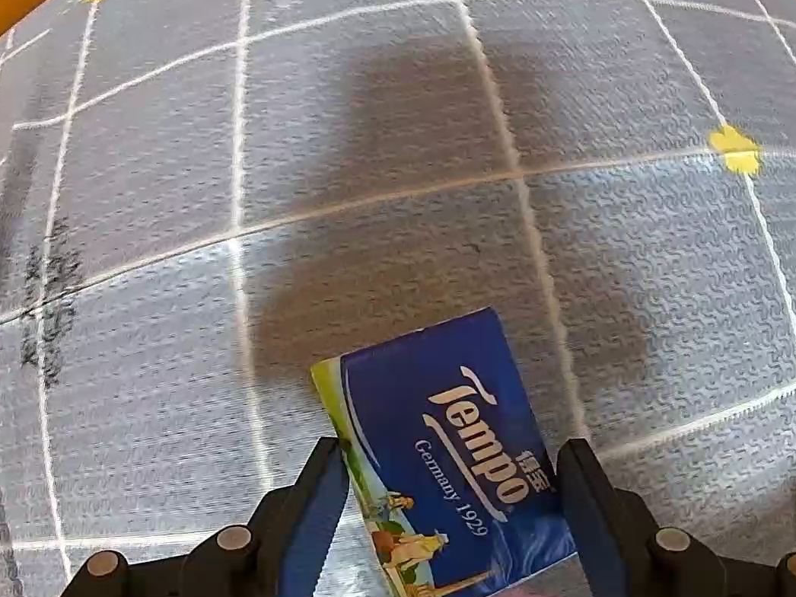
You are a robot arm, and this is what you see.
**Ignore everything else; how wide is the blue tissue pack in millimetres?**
47 mm

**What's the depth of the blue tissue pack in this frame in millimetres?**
109 mm

